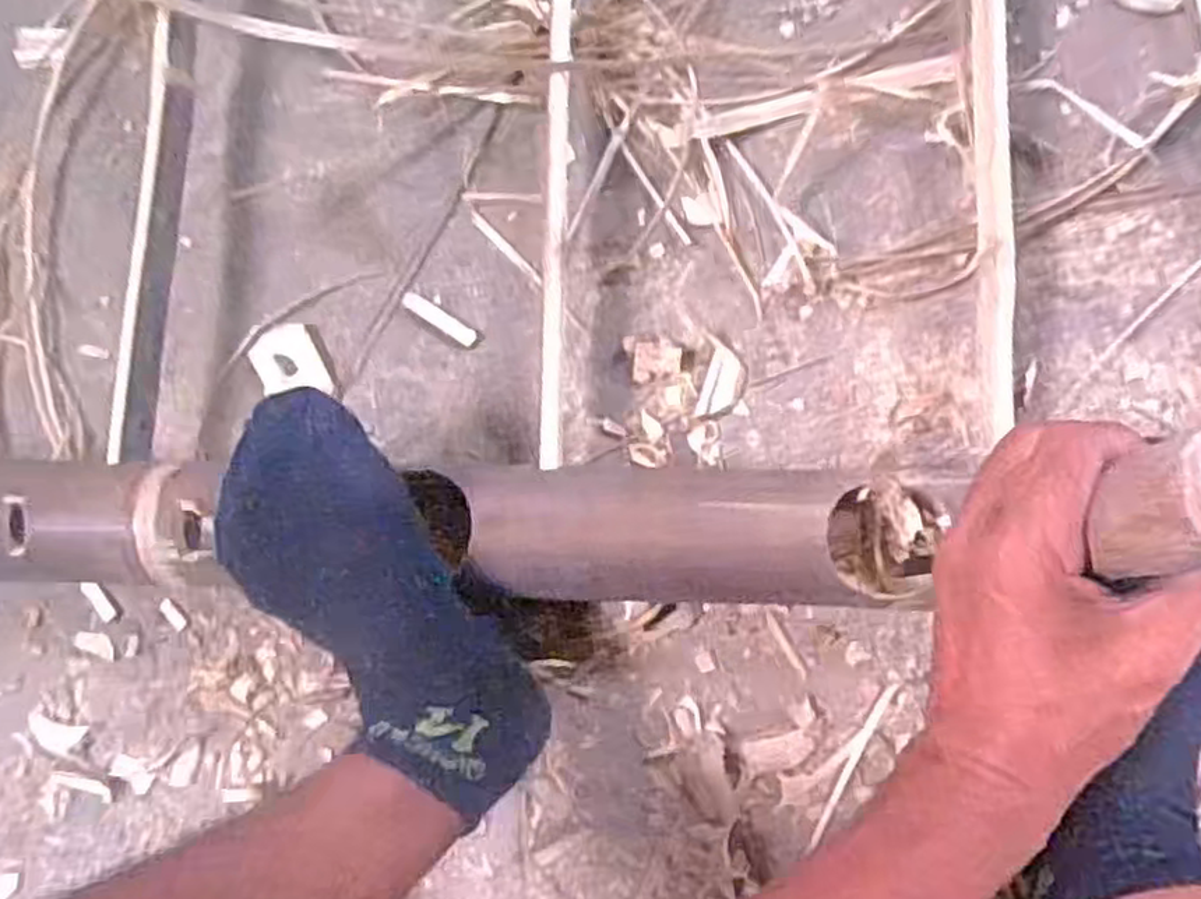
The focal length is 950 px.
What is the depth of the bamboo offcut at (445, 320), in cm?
55.8
